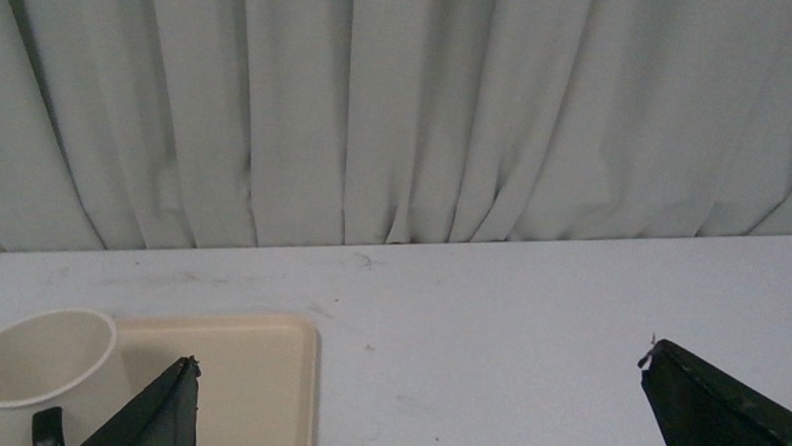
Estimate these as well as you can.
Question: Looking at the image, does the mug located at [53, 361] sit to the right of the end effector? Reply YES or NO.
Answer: NO

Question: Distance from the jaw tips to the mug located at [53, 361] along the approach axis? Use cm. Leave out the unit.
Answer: 23.1

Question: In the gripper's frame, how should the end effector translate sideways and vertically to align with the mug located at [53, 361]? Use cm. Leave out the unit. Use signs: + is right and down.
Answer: -23.6, 21.6

